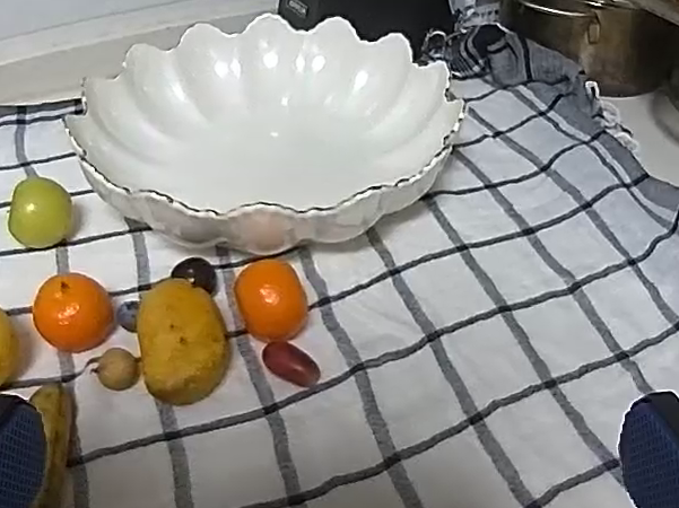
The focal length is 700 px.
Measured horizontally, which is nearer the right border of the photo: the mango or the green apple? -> the mango
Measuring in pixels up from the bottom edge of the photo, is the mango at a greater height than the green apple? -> no
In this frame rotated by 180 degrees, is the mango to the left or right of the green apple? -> left
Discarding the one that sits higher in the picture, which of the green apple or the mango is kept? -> the mango
